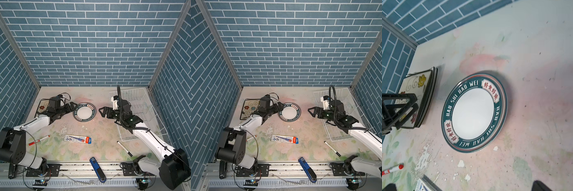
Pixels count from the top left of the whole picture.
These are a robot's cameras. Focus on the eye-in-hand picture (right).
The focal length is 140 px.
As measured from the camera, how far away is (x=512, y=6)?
456 millimetres

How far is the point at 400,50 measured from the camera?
73.6cm

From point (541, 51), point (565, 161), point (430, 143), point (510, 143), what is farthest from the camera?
point (430, 143)

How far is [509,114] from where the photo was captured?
32.4 cm

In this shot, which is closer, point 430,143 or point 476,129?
point 476,129

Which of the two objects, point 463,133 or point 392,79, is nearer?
point 463,133

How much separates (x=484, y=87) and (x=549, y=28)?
0.191 m

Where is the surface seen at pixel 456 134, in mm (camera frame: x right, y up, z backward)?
(-57, -102, -367)

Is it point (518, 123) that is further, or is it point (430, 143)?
point (430, 143)

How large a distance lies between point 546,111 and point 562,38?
0.155 metres

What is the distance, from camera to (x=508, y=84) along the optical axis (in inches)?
14.01

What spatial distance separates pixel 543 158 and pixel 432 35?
69.2cm

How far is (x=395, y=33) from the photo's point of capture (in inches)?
27.55

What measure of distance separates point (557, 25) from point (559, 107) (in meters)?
0.184

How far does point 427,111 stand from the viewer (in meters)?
0.470

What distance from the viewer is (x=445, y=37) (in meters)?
0.619

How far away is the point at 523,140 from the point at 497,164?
0.240ft

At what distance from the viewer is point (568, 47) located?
0.314m

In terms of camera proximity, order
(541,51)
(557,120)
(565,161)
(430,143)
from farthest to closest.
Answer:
(430,143), (541,51), (557,120), (565,161)

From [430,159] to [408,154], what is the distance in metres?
0.127

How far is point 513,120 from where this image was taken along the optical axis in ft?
1.026

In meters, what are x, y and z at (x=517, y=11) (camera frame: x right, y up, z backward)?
(0.109, 0.220, -0.434)

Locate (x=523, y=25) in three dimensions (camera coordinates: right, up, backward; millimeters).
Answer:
(118, 171, -403)
